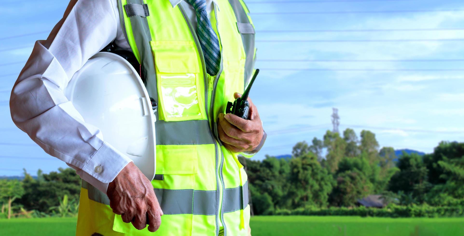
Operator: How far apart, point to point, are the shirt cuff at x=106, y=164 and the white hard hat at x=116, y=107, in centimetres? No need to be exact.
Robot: 14 cm.
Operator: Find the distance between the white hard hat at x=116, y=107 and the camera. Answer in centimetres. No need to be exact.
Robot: 114 cm.
